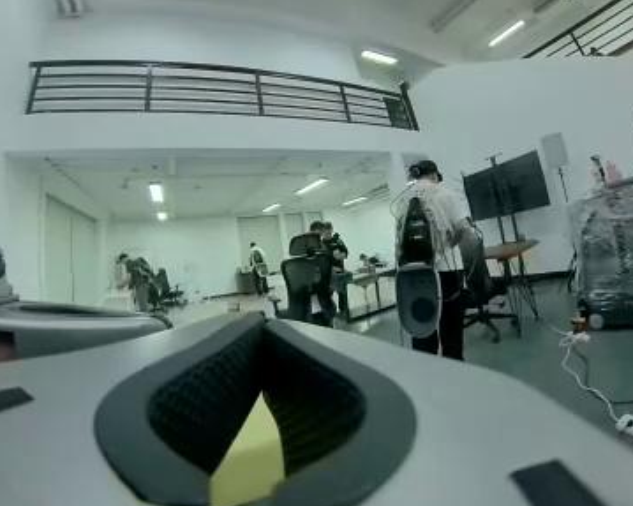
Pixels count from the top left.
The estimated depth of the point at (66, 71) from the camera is 1.67 meters.
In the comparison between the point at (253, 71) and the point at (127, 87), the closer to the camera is the point at (127, 87).
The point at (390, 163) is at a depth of 3.87 meters.
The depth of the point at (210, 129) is 2.45 meters.
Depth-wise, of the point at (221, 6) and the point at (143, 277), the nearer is the point at (221, 6).
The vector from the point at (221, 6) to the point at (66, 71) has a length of 2.24 meters.
